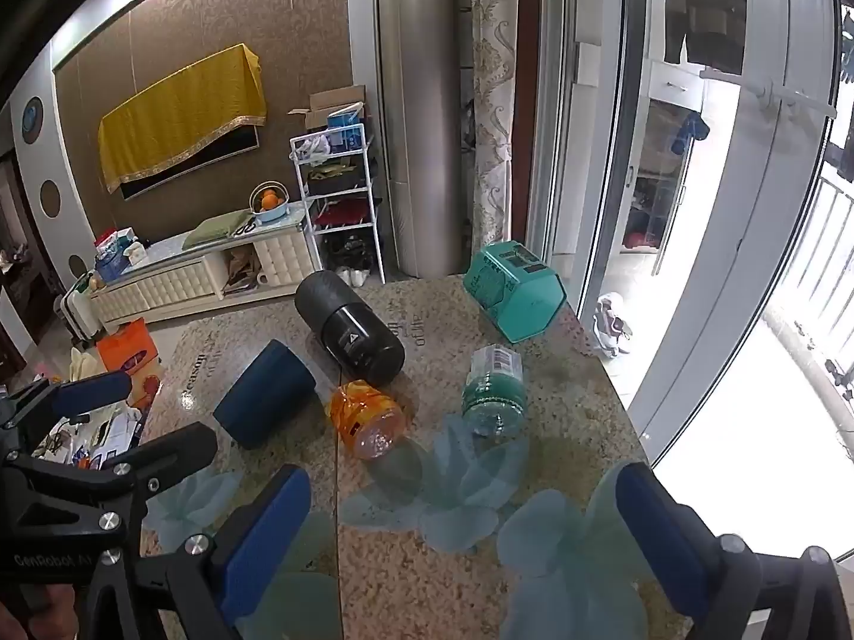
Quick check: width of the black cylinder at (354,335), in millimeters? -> 68 millimeters
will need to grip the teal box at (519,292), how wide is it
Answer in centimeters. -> 8.9 centimeters
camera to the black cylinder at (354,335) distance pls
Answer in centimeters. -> 38.1 centimeters
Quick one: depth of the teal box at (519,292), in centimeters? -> 40.4 centimeters
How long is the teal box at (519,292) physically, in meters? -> 0.129 meters
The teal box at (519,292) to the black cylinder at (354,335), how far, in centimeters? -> 18.9 centimeters
